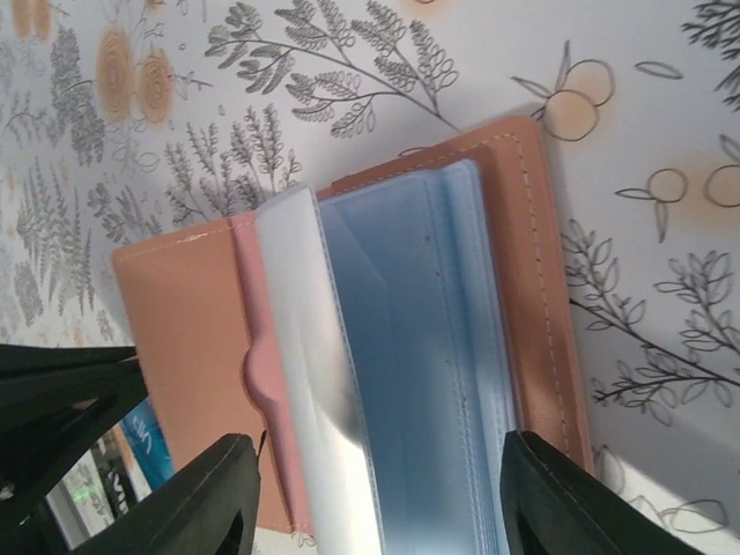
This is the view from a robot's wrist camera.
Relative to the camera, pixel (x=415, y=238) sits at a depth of 10.7 centimetres.
